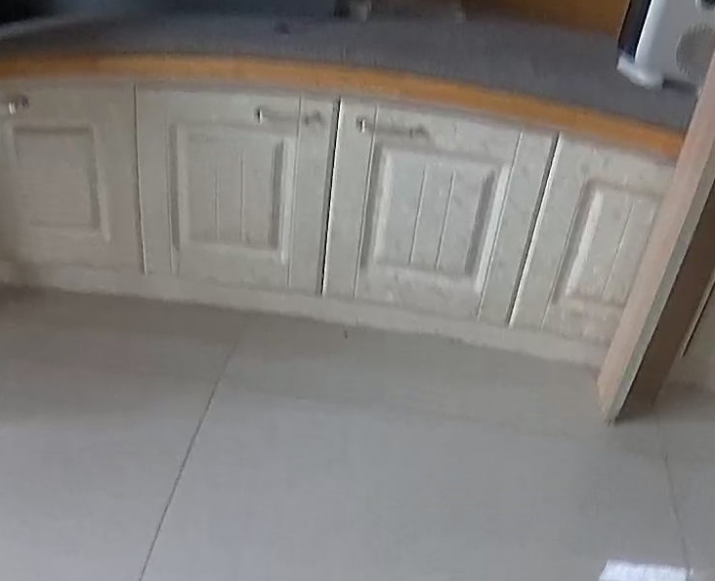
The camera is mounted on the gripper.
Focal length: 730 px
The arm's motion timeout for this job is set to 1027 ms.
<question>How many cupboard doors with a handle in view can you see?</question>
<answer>Three of the cupboard doors have a handle in view.</answer>
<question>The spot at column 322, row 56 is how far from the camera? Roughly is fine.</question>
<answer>Looks like 43 inches.</answer>
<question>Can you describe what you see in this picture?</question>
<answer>A slightly blurry view of a row of cream panelled cupboards under a grey worktop with a wooden edge, above a pale tiled floor.</answer>
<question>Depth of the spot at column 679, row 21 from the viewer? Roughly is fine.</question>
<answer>Around 44 inches.</answer>
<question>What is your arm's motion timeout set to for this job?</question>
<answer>1027 ms</answer>
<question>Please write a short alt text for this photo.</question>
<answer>Cream cupboards beneath a grey worktop, with a pale tiled floor in front.</answer>
